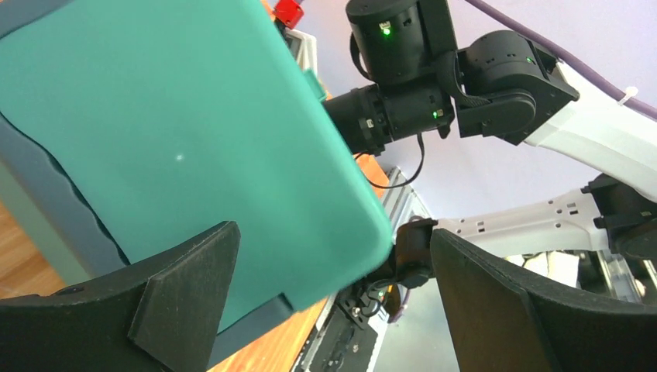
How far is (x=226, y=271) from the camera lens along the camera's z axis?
0.134 m

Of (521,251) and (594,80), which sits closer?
(594,80)

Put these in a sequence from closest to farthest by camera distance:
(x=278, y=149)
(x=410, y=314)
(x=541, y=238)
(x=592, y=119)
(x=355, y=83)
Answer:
(x=278, y=149), (x=592, y=119), (x=541, y=238), (x=410, y=314), (x=355, y=83)

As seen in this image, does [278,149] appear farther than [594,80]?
No

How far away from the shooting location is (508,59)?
24.8 centimetres

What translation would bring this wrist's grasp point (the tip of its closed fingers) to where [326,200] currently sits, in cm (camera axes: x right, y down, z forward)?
(-0.3, -1.3, 0.7)

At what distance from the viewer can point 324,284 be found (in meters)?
0.163

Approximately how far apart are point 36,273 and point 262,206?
0.806ft

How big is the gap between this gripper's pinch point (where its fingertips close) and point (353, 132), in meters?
0.161

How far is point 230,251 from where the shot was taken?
13.8 centimetres

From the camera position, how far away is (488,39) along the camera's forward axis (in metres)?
0.268

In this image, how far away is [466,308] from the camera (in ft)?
0.348

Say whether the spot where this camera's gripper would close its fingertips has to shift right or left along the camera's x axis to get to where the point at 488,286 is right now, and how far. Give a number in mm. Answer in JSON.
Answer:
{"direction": "right", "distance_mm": 43}

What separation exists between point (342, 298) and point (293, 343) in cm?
11.3

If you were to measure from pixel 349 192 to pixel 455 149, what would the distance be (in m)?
0.639

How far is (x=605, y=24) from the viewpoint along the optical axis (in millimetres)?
500

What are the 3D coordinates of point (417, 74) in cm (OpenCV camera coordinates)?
(6.5, -8.9, 25.8)

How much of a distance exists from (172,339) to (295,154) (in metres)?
0.088

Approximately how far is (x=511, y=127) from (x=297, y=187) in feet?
0.620

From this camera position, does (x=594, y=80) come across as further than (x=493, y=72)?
Yes

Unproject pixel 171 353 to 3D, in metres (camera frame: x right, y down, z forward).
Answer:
(-0.044, 0.045, 0.090)

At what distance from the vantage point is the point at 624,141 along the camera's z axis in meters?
0.278

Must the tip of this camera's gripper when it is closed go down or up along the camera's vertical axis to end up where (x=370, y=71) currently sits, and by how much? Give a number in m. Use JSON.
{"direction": "up", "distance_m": 0.111}

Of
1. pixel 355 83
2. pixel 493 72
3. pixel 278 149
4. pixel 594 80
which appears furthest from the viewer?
pixel 355 83

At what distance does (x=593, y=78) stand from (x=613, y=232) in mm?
175

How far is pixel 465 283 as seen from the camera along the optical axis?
108 millimetres

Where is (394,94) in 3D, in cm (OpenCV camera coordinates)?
(5.0, -7.8, 27.6)
